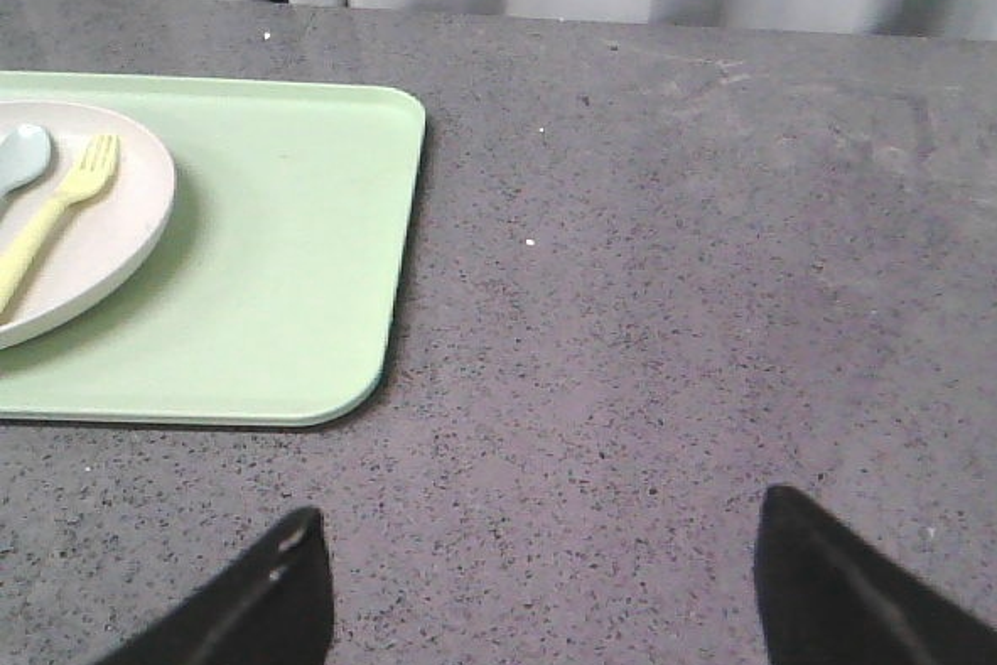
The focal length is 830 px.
Measured sideways from the fingers, the position of the plate near 107,237 is 23.1 cm to the left.
The left/right displacement of the tray near 253,321 relative to the tool tip is 14.2 cm to the left.
For the fingertips to be even with the tray near 253,321, the arm must advance 28.3 cm.
